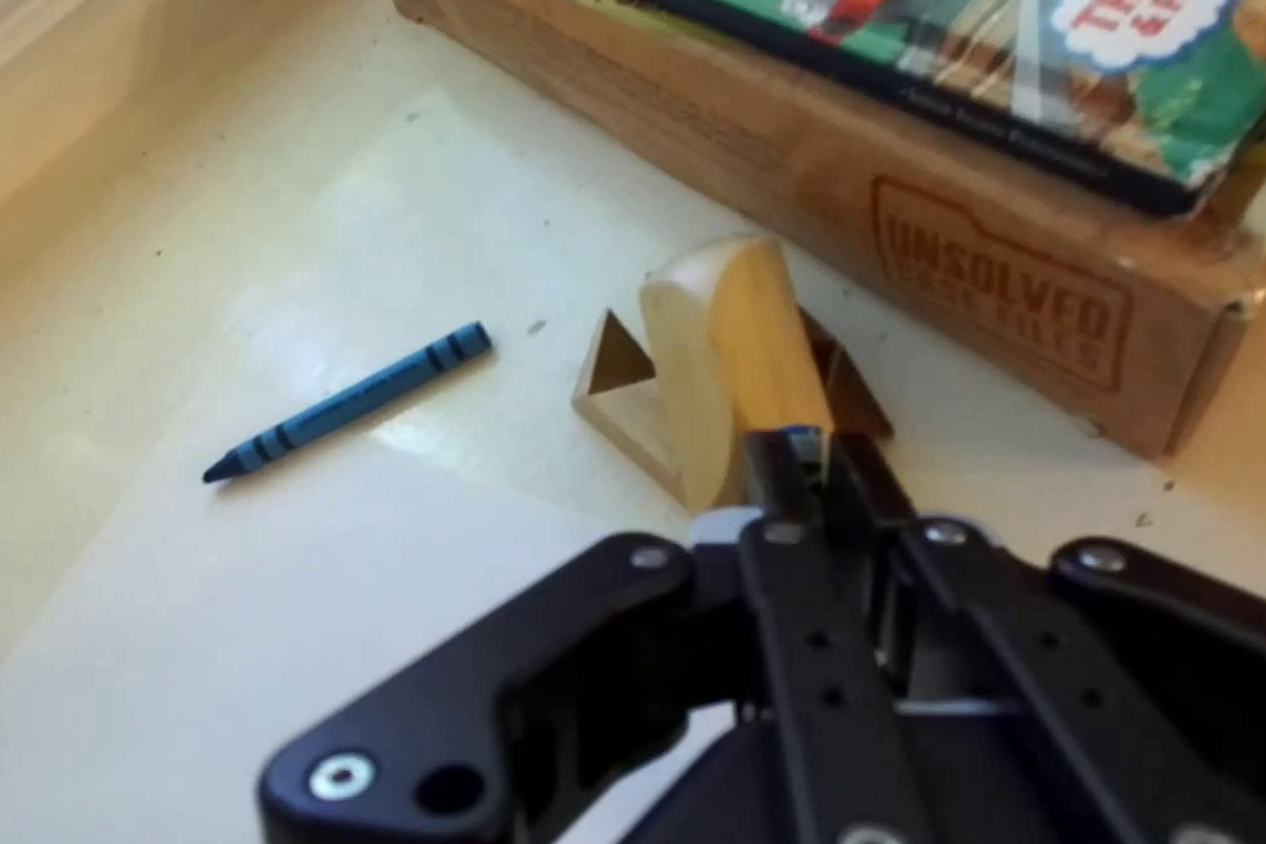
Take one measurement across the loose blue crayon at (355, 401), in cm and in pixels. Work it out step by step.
True span ≈ 8.5 cm
Edges: (204, 479), (487, 334)
Span in the image = √((487 - 204)² + (479 - 334)²) = 318 px
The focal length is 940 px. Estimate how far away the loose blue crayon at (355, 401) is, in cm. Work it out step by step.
Distance = focal length × true span / span in the image = 940 × 8.5 / 318 = 25.1 cm
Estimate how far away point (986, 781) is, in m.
0.09
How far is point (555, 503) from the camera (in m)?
0.23
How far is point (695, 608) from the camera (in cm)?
12.0
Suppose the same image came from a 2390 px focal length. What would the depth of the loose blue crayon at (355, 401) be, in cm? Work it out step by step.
Distance = focal length × true span / span in the image = 2390 × 8.5 / 318 = 63.9 cm
